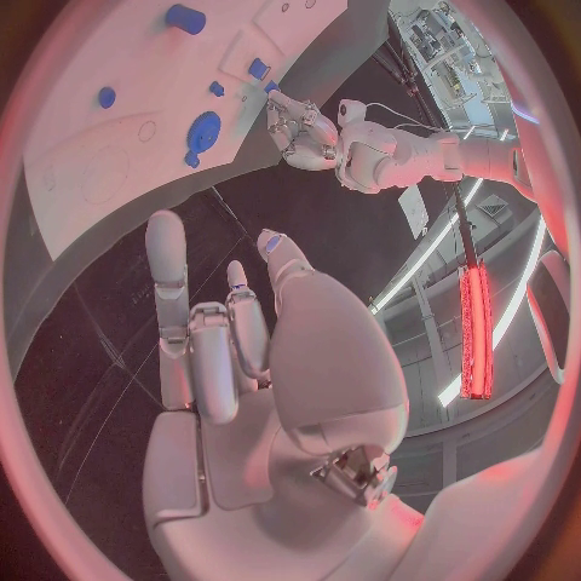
Q1. Which of these is closer to the viewer: the point at (389, 246) or the point at (200, 202)?
(A) the point at (200, 202)
(B) the point at (389, 246)
A1. (A)

Q2. i need the depth for the point at (418, 210)
(A) 1710 millimetres
(B) 926 millimetres
A2. (B)

Q3. The point at (416, 300) is how far from the camera?
(A) 2549 millimetres
(B) 4115 millimetres
(C) 1579 millimetres
A3. (A)

Q4. Determine whether the point at (403, 219) or the point at (385, 321) is closer to the camera.
(A) the point at (403, 219)
(B) the point at (385, 321)
A4. (A)

Q5. Using depth, how far is the point at (416, 300) from the point at (341, 228)?
(A) 2723 millimetres
(B) 875 millimetres
(C) 1544 millimetres
(D) 496 millimetres
A5. (A)

Q6. How far from the camera would you say the point at (341, 228) is?
(A) 1533 millimetres
(B) 1003 millimetres
A6. (B)

